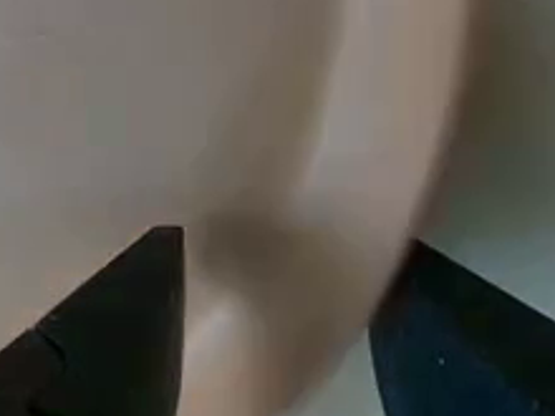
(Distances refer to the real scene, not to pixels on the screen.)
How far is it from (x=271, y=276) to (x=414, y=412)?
29 millimetres

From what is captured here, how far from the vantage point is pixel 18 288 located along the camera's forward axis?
12.1cm

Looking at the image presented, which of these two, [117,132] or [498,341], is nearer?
[498,341]

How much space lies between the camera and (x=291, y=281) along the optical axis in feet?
0.363

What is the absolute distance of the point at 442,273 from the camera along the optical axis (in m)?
0.092

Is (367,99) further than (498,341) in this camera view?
Yes

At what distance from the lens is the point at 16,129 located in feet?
0.357

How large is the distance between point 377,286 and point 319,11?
3.4 centimetres

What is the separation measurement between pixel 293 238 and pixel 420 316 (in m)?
0.026

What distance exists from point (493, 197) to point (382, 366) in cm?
2.7

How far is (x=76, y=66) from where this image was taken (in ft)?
0.341

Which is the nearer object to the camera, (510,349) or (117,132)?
(510,349)

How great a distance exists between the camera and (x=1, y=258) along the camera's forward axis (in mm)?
119

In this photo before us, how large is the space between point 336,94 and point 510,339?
3.8cm

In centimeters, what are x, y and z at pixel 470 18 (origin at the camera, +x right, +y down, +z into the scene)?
(2.3, -2.3, 9.8)

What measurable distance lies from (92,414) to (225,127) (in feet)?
0.171

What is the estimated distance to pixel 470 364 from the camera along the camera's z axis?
0.077 metres

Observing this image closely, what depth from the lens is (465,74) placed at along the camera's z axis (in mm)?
102

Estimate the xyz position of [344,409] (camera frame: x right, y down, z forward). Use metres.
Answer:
(0.010, 0.030, 0.127)

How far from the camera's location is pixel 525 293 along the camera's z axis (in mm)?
116

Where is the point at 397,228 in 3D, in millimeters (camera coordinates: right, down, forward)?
(14, 2, 102)
